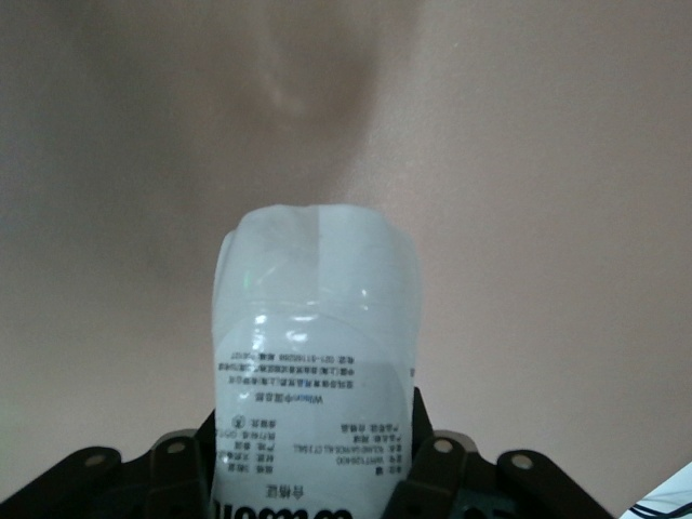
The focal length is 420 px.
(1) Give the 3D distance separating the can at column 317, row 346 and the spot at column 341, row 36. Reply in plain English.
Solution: Best guess: 0.136 m.
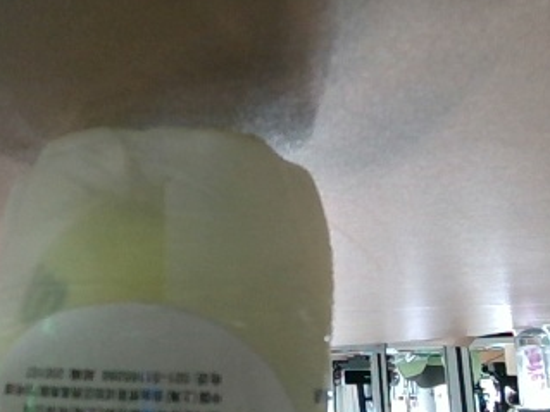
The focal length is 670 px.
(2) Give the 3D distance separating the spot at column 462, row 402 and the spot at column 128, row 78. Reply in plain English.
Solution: Best guess: 1.330 m.
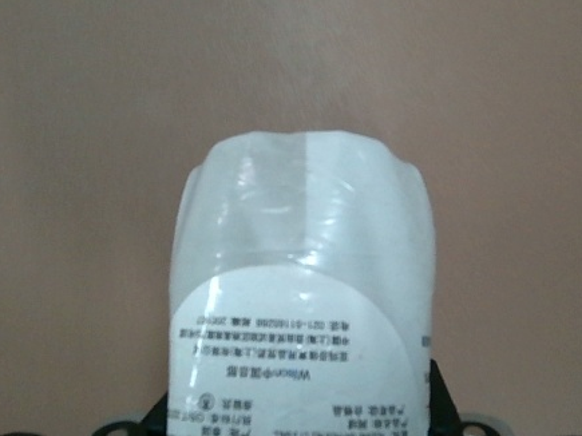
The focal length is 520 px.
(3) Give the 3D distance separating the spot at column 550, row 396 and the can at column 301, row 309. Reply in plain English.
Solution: Best guess: 0.157 m.
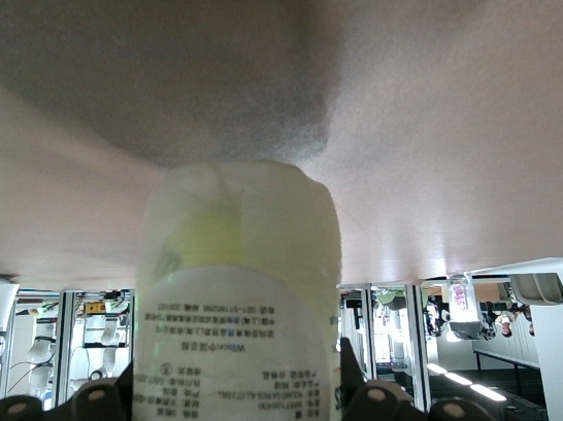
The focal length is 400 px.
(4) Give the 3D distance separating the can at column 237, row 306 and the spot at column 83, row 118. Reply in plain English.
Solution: Best guess: 0.072 m.
